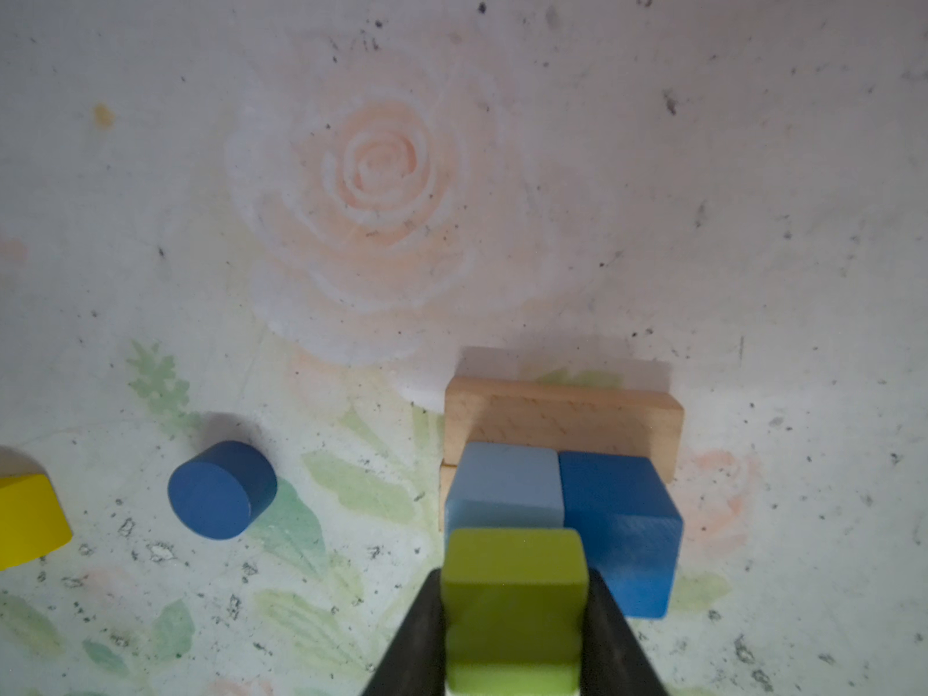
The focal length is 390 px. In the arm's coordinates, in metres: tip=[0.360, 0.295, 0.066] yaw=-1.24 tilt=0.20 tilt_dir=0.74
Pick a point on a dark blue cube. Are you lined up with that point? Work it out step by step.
Dark blue cube: at (621, 517)
Going straight down, the gripper lands at: (508, 593)
Offset right in the image ≈ 0.028 m
Offset up in the image ≈ 0.015 m
Image right, in the arm's axes = (cos(yaw), sin(yaw)) = (cos(-1.24), sin(-1.24)) = (0.325, -0.946)
Image up, in the arm's axes = (-sin(yaw), cos(yaw)) = (0.946, 0.325)
Move = offset right * image right + offset up * image up = 0.028 * (0.325, -0.946) + 0.015 * (0.946, 0.325) = (0.023, -0.022) m
New position = tip + move = (0.360, 0.295) + (0.023, -0.022) = (0.383, 0.273) m
Distance to move = sqrt(0.023^2 + (-0.022)^2) = 0.032 m
Lined up (within 0.02 m)? 0.032 >= 0.02, so no
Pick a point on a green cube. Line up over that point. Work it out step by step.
Green cube: at (514, 578)
Going straight down, the gripper lands at: (508, 593)
Offset right in the image ≈ 0.003 m
Offset up in the image ≈ 0.014 m
Image right, in the arm's axes = (cos(yaw), sin(yaw)) = (cos(-1.24), sin(-1.24)) = (0.325, -0.946)
Image up, in the arm's axes = (-sin(yaw), cos(yaw)) = (0.946, 0.325)
Move = offset right * image right + offset up * image up = 0.003 * (0.325, -0.946) + 0.014 * (0.946, 0.325) = (0.014, 0.002) m
New position = tip + move = (0.360, 0.295) + (0.014, 0.002) = (0.374, 0.297) m
Distance to move = sqrt(0.014^2 + 0.002^2) = 0.014 m
Lined up to begin with (within 0.02 m)? 0.014 < 0.02, so yes
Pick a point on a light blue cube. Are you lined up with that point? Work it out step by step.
Light blue cube: at (505, 482)
Going straight down, the gripper lands at: (508, 593)
Offset right in the image ≈ -0.002 m
Offset up in the image ≈ 0.018 m
Image right, in the arm's axes = (cos(yaw), sin(yaw)) = (cos(-1.24), sin(-1.24)) = (0.325, -0.946)
Image up, in the arm's axes = (-sin(yaw), cos(yaw)) = (0.946, 0.325)
Move = offset right * image right + offset up * image up = -0.002 * (0.325, -0.946) + 0.018 * (0.946, 0.325) = (0.016, 0.008) m
New position = tip + move = (0.360, 0.295) + (0.016, 0.008) = (0.376, 0.303) m
Distance to move = sqrt(0.016^2 + 0.008^2) = 0.018 m
Lined up (within 0.02 m)? 0.018 < 0.02, so yes
